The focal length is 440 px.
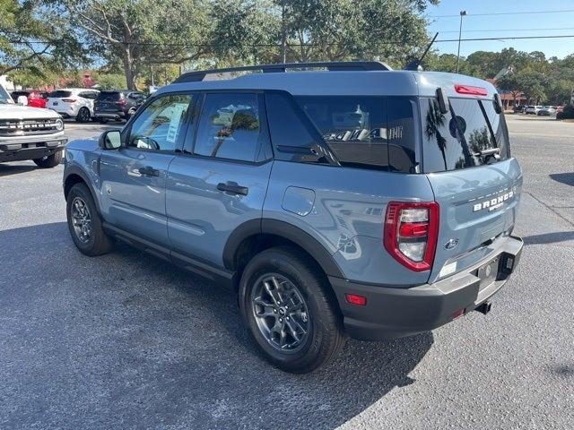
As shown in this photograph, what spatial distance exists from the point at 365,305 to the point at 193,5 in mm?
27047

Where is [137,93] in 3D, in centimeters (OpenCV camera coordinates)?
(-771, -627, 2262)

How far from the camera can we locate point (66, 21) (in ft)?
85.1

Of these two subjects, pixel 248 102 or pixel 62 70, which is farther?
pixel 62 70

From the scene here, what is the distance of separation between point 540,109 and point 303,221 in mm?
76614

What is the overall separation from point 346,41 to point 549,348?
20.9 meters

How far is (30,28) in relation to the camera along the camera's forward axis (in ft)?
85.8

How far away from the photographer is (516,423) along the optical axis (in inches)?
96.0

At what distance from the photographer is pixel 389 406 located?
2584 mm

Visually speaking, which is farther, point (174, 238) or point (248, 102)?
point (174, 238)

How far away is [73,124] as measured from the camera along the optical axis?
22.3m

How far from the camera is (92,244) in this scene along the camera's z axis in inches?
184

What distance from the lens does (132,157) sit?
3.93 m

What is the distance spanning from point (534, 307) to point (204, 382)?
9.53 ft

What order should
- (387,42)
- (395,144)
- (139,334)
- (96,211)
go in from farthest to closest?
(387,42)
(96,211)
(139,334)
(395,144)

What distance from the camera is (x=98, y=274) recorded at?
4359 millimetres

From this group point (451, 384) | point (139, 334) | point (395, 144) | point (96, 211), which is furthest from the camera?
point (96, 211)

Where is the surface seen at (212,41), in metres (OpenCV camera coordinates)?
(-4.08, -9.46, 23.91)

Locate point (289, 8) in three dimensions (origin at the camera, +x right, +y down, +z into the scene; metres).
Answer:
(0.11, -10.09, 21.39)

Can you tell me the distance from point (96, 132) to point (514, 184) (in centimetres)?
1802

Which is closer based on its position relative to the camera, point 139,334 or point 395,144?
point 395,144

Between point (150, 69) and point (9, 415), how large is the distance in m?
55.0

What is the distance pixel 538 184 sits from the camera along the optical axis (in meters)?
9.48
